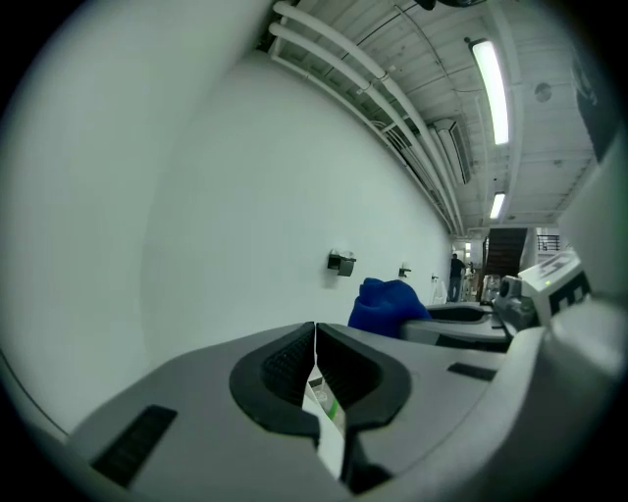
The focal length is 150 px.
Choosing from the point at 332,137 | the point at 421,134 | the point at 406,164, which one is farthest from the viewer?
the point at 406,164

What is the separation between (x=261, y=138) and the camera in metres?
0.712

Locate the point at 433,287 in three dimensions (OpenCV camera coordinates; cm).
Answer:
(266.3, 82.7, 270.8)

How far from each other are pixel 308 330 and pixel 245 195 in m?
0.768

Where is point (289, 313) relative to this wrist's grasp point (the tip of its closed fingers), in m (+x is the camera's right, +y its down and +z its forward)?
(-0.148, 0.328, 0.743)

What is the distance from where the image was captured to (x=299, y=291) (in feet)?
2.913

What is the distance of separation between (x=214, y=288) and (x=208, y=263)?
0.126m

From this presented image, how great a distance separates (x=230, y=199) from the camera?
65.3 centimetres

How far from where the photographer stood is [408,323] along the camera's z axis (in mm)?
122

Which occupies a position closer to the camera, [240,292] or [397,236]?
[240,292]

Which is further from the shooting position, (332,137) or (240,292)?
(332,137)

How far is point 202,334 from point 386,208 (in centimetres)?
178.2

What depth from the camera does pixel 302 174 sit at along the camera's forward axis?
874mm

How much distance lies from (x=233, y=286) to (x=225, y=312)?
0.458 ft

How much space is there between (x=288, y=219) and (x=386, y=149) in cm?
158.6

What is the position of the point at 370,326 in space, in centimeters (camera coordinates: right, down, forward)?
(5.7, 7.7, 13.3)

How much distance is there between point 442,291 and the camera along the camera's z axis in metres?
2.770

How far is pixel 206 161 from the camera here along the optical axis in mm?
569

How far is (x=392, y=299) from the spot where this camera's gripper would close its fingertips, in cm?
7.9

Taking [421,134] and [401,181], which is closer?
[421,134]

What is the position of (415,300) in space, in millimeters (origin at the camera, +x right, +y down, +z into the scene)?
(108, 53, 134)

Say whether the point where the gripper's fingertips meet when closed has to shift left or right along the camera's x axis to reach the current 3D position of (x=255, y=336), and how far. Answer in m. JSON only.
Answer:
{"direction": "left", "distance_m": 0.043}

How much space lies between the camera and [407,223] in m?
1.753

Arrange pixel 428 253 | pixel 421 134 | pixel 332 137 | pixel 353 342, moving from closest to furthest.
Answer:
pixel 353 342
pixel 332 137
pixel 421 134
pixel 428 253

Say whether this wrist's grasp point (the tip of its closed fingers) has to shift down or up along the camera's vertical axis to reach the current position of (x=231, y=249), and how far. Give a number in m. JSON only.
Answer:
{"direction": "up", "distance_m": 0.059}

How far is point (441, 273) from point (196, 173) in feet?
15.501

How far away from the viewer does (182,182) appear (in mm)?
516
